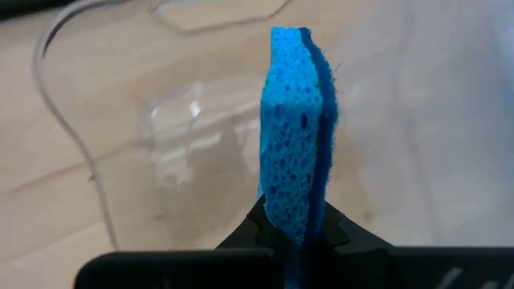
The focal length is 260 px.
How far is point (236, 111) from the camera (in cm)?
22.1
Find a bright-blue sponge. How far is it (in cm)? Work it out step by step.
Pixel: (299, 103)
Edge pixels: (261, 135), (333, 139)
Size in the image = sqrt((333 - 261)**2 + (139 - 135)**2) = 72 px
Real size ~ 1.8 cm
Distance from the camera = focal length * real size / size in the image = 260 * 1.8 / 72 = 6.5 cm
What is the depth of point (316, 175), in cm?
6.6
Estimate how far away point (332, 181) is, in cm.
23.5
